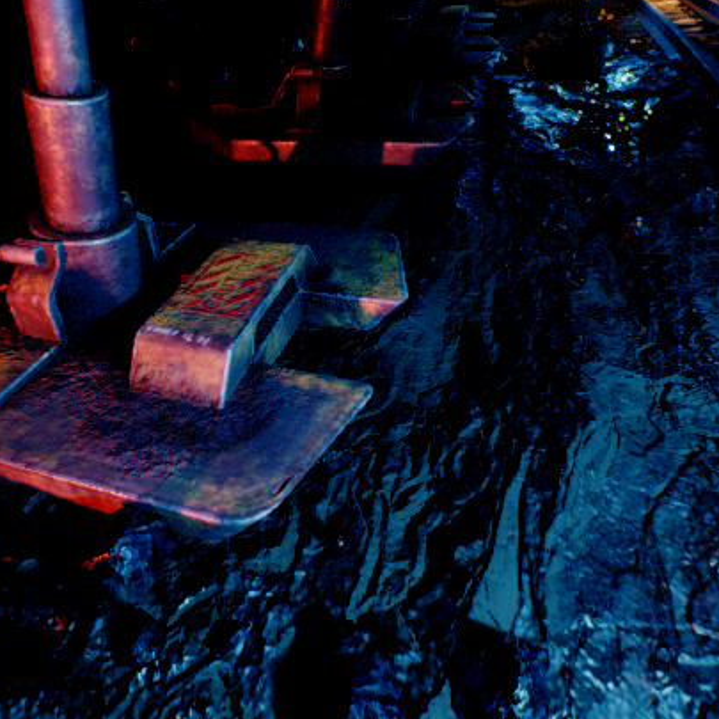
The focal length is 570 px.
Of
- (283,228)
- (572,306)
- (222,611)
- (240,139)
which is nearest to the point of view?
(222,611)

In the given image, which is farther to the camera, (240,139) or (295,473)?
(240,139)

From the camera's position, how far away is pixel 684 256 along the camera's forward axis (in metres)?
2.85

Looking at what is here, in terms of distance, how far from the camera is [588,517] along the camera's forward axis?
63.7 inches

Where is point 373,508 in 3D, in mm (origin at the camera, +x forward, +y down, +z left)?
(1591, 406, -29)

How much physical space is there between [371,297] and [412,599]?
1155mm

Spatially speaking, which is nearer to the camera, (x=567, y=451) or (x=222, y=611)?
(x=222, y=611)

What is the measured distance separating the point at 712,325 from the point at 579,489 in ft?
3.70

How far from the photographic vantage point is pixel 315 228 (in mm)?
2711

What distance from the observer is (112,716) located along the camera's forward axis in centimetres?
114

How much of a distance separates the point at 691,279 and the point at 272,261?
1848 millimetres

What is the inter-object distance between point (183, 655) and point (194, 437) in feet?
1.87

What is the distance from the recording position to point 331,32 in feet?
13.2

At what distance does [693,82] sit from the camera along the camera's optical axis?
5.50 meters

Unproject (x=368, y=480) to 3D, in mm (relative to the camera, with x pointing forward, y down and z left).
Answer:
(1668, 345, -16)

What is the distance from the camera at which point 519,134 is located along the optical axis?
4458mm

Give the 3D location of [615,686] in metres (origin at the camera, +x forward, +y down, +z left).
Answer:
(1.29, 0.68, -0.52)

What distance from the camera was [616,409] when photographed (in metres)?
1.98

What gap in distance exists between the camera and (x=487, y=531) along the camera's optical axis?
1.54 metres

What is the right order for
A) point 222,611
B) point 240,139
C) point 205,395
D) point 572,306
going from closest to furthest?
1. point 222,611
2. point 205,395
3. point 572,306
4. point 240,139

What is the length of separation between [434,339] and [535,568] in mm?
1019

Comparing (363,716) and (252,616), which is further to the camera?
(252,616)

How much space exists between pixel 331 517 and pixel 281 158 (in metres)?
3.01
